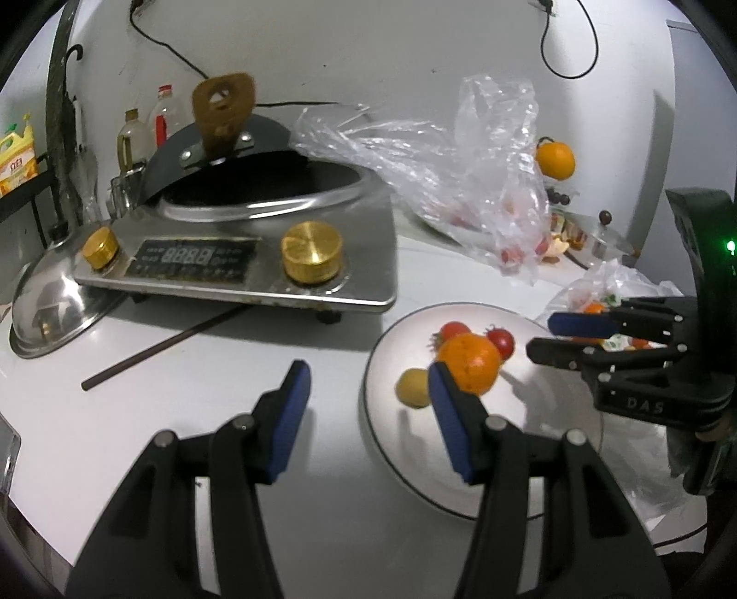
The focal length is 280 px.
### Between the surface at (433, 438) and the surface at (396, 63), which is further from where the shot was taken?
Farther: the surface at (396, 63)

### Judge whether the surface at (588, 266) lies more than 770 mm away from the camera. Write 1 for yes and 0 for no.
0

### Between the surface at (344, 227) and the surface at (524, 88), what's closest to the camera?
It's the surface at (344, 227).

